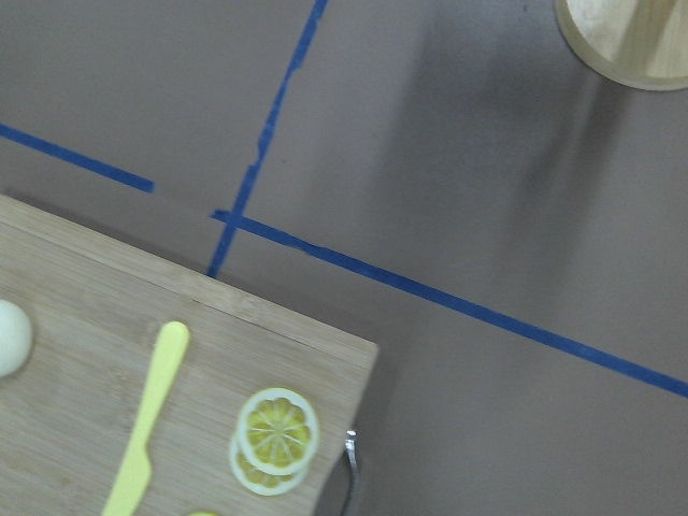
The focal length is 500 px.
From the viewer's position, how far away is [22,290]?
0.39 m

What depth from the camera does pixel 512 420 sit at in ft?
1.17

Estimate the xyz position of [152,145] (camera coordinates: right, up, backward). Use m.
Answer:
(-0.157, 0.090, -0.404)

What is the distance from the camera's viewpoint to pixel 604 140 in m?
0.37

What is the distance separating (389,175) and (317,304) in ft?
0.37

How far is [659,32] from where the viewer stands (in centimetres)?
36.5

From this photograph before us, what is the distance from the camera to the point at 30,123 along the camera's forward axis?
41.7 cm

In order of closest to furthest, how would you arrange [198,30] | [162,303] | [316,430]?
[316,430] → [162,303] → [198,30]

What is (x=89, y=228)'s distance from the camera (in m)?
0.40

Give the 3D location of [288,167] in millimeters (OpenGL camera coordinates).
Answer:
(-45, 70, -391)

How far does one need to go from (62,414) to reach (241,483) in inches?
5.68

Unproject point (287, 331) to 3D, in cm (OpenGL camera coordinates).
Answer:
(-4.2, -5.5, -36.3)

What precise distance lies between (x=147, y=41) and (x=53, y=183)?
0.464 ft

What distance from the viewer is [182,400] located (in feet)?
1.19

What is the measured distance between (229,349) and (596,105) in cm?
32.9

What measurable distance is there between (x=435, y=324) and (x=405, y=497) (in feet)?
0.41

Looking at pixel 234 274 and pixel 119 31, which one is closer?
pixel 234 274

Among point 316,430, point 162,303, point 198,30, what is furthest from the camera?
point 198,30

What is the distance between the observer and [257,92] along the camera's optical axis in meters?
0.40

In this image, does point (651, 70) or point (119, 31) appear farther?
point (119, 31)

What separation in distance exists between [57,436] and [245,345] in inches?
6.17

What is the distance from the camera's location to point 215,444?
1.173ft
